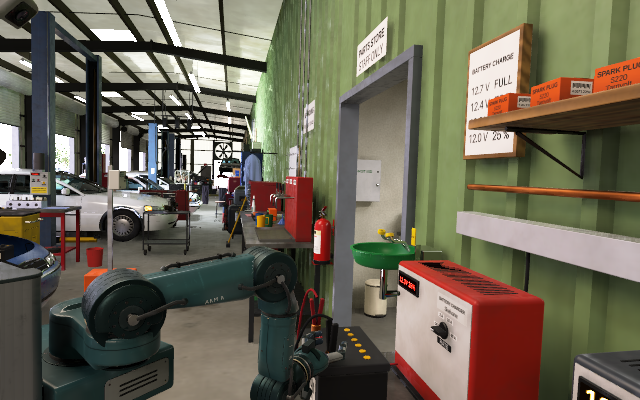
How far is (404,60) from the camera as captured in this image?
214.5 centimetres

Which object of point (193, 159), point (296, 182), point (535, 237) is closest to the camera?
point (535, 237)

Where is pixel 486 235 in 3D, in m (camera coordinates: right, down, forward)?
(0.535, 0.114, 1.334)

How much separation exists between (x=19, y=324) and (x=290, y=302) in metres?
0.388

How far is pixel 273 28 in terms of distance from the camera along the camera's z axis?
9513 millimetres

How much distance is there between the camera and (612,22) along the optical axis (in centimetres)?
99.0

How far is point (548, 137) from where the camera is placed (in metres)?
1.219

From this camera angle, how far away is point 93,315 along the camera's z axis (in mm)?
554

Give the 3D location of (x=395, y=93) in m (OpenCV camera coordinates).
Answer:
(0.860, -1.213, 4.731)

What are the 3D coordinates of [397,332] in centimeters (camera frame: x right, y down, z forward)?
(24.7, 42.3, 132.6)

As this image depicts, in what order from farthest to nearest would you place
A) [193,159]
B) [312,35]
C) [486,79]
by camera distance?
1. [193,159]
2. [312,35]
3. [486,79]

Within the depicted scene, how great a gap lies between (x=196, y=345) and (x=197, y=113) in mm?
23671

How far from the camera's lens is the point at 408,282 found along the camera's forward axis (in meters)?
1.237

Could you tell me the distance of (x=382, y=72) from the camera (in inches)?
96.89

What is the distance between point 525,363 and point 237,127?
27.819m

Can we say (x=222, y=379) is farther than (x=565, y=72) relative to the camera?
Yes

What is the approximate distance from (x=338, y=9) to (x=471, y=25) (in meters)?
2.321

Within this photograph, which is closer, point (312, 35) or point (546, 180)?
point (546, 180)

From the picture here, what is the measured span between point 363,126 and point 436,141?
286.2cm

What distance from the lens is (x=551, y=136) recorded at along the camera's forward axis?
3.961ft

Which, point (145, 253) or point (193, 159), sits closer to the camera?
point (145, 253)

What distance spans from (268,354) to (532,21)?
1228 mm

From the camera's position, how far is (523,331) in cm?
93.8
